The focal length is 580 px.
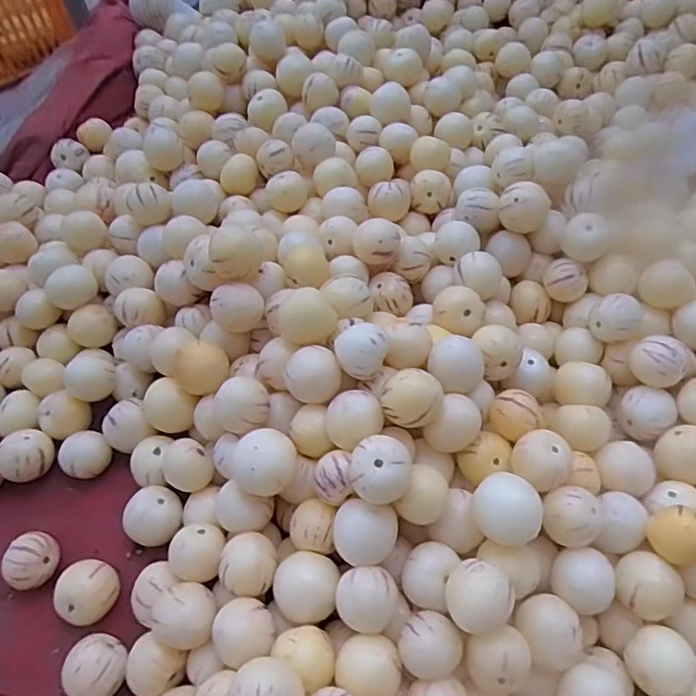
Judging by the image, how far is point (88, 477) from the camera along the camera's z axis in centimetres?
57.2

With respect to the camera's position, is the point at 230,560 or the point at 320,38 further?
the point at 320,38

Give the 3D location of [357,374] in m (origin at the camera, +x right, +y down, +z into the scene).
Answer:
(0.008, 0.022, 0.487)

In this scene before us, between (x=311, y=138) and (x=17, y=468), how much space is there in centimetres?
46.4

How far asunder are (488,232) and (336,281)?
19.5 centimetres

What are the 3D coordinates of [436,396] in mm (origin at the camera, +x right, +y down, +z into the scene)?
(70, 39, 462)

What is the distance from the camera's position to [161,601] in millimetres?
457

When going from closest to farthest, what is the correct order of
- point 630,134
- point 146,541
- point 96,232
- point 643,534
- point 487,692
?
1. point 487,692
2. point 643,534
3. point 146,541
4. point 96,232
5. point 630,134

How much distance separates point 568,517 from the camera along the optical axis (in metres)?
0.45

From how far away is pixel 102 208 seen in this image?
684 mm

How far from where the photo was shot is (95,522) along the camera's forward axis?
55.0 cm

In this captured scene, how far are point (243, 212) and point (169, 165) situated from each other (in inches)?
5.89

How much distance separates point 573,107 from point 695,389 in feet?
1.46

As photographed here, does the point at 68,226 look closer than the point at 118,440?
No

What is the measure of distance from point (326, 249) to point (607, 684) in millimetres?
452

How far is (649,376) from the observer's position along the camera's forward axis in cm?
53.4

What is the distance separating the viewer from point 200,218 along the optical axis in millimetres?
648

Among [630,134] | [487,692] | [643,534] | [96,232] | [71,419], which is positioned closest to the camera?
[487,692]

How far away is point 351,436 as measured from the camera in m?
0.47

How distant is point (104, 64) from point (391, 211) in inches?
21.17

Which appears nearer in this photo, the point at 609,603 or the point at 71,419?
the point at 609,603

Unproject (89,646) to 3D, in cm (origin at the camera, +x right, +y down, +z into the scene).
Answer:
(-20.7, 23.9, 46.3)

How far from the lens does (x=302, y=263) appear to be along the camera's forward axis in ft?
1.83
